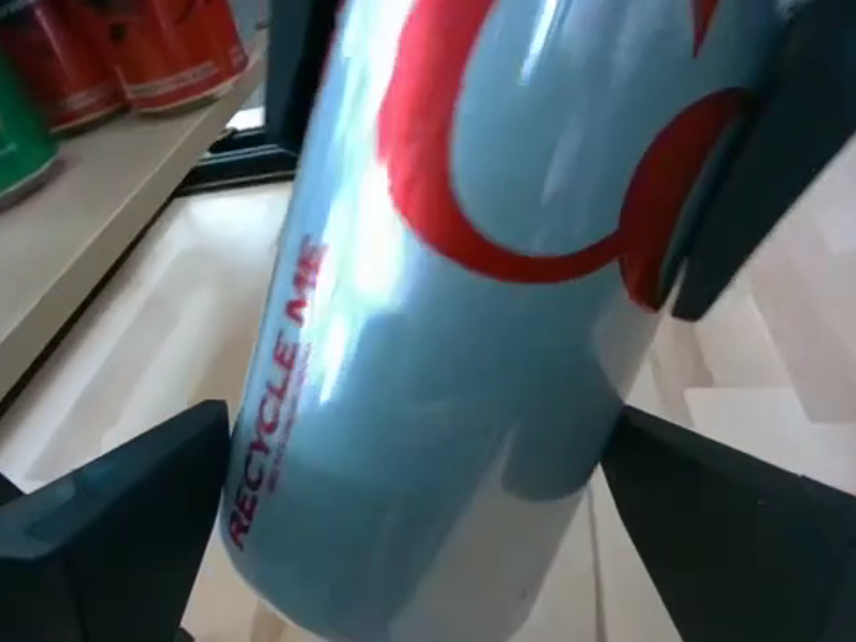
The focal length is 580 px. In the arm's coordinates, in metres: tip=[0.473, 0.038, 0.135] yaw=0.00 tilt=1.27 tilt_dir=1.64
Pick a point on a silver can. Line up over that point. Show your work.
Silver can: at (466, 304)
Spot straight below the gripper: (417, 427)
Offset right in the picture ≈ 0.012 m
Offset up in the picture ≈ -0.017 m (as if seen from straight overhead; perspective puts the point's pixel above the landing spot)
Picture right, in the arm's axes = (cos(yaw), sin(yaw)) = (cos(0.00), sin(0.00)) = (1.000, 0.000)
Picture up, in the arm's axes = (-sin(yaw), cos(yaw)) = (0.000, 1.000)
Move = offset right × picture right + offset up × picture up = 0.012 × (1.000, 0.000) + (-0.017) × (0.000, 1.000) = (0.012, -0.017) m
Goal = tip + move = (0.473, 0.038) + (0.012, -0.017) = (0.485, 0.021) m
Distance to move = √(0.012² + (-0.017)²) = 0.021 m
Lined up before moving (within 0.02 m)? 0.021 ≥ 0.02, so no
